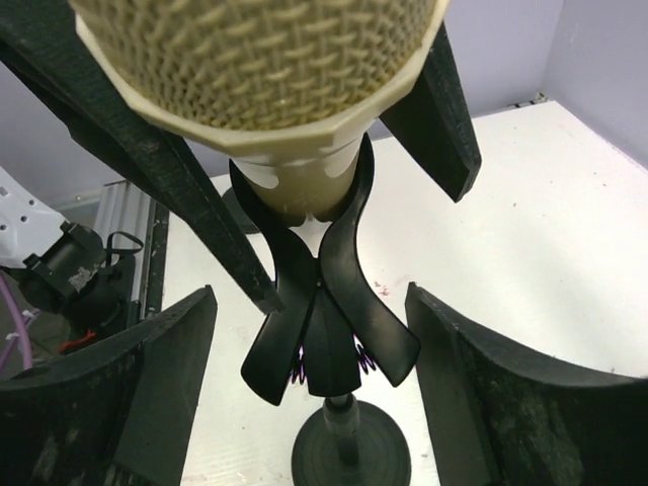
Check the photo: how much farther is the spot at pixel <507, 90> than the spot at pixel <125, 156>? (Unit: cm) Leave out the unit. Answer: 65.5
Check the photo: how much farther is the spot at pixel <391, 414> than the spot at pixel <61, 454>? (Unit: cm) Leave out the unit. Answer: 33.2
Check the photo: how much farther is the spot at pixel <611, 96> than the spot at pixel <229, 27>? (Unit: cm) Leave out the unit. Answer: 56.8
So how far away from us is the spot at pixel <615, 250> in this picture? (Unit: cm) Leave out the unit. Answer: 49.0
